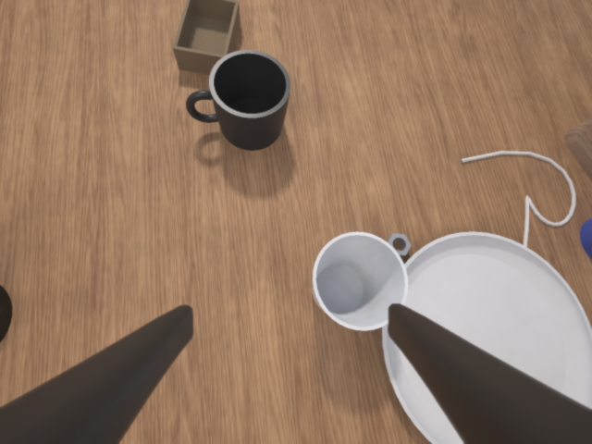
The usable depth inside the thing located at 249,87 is 7cm.
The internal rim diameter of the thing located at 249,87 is 8cm.
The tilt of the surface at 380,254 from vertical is 9°.
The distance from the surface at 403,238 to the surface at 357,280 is 8cm.
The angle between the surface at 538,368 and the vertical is 90°.
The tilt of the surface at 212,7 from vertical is 0°.
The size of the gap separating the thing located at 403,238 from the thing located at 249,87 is 19cm.
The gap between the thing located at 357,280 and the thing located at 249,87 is 15cm.
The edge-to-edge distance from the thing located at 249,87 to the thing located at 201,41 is 3cm.
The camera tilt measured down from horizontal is 72°.
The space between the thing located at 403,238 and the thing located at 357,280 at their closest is 4cm.
